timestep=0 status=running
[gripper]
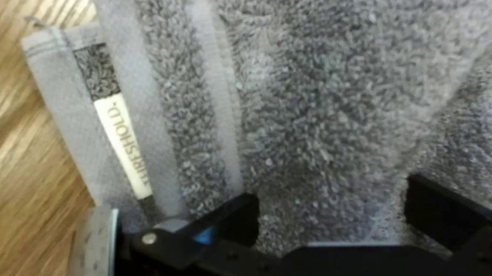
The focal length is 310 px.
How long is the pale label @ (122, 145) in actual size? 4.1 cm
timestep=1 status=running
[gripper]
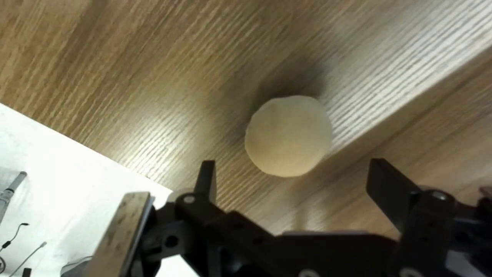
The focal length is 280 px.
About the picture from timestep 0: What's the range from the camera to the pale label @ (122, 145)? 11.6 cm
